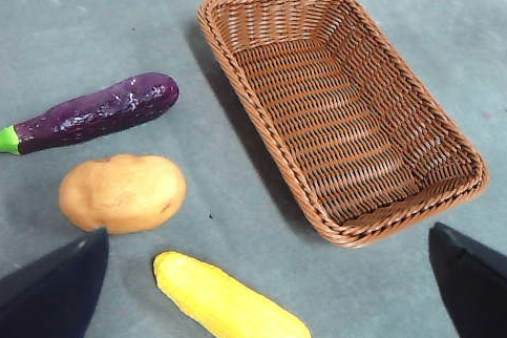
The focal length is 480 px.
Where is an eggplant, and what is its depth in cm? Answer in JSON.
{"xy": [140, 99], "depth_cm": 43.2}
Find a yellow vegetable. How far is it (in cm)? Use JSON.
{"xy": [263, 332], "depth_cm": 32.9}
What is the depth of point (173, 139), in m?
0.459
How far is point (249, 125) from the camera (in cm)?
49.2
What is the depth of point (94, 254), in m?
0.119
